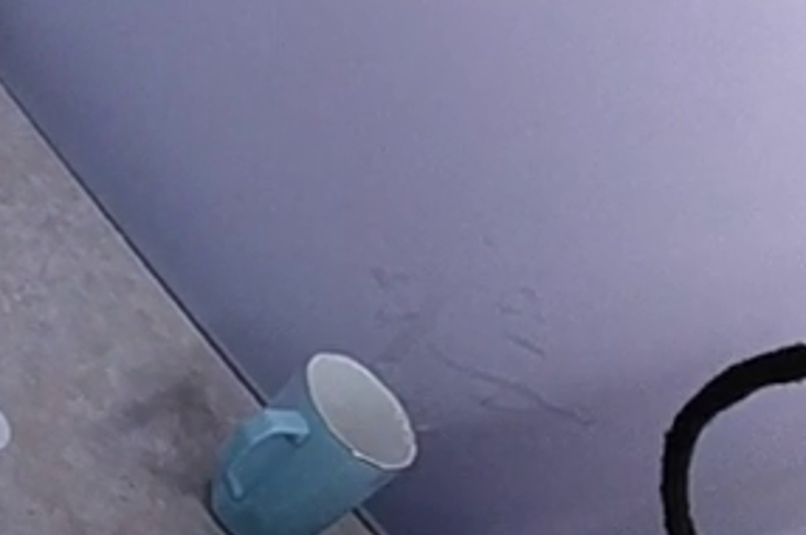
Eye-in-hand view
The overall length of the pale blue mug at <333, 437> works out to 12.8 cm.
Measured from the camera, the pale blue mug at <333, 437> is 52.1 cm away.
